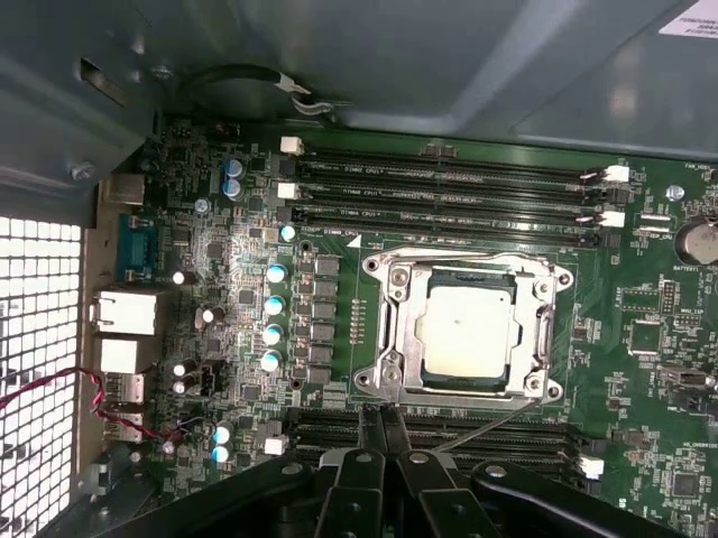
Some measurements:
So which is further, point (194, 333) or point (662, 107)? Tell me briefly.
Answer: Measured from the camera, the farther of point (194, 333) and point (662, 107) is point (194, 333).
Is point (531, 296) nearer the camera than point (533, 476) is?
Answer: no
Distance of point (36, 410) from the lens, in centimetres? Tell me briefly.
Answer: Relative to the camera, point (36, 410) sits at a depth of 15.5 cm.
